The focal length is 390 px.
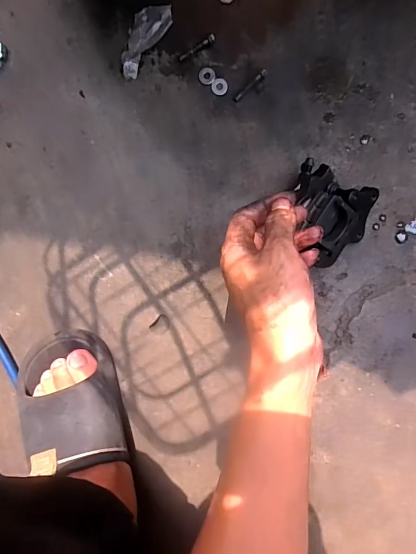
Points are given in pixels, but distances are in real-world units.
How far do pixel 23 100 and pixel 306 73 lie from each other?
328 mm

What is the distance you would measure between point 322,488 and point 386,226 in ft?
1.018

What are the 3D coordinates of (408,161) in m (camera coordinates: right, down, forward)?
(0.224, -0.129, 0.435)

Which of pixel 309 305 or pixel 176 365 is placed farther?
pixel 176 365

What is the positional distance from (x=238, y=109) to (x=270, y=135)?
4.8cm

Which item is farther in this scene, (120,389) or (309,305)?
(120,389)

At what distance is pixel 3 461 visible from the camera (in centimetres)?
46.8

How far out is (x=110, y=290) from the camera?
45.7 cm

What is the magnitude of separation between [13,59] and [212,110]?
23.9 cm

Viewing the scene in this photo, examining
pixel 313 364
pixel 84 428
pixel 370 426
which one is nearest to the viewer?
pixel 313 364

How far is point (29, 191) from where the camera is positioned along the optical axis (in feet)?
1.506

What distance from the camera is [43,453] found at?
399 mm

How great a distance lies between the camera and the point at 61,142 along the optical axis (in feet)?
1.485

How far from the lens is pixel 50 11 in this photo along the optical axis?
0.446 meters

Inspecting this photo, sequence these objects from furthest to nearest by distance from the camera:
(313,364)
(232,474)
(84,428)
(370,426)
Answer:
1. (370,426)
2. (84,428)
3. (313,364)
4. (232,474)

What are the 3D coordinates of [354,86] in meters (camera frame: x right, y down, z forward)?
(0.164, -0.215, 0.438)

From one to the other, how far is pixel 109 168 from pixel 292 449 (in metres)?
0.355

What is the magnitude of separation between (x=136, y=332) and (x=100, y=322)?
44mm

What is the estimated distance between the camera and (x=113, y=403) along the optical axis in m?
0.419

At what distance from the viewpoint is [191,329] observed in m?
0.453

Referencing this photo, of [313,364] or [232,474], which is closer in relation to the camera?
[232,474]

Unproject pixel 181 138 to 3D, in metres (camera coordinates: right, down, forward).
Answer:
(-0.030, -0.161, 0.450)

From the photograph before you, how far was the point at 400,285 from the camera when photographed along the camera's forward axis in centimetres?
44.3
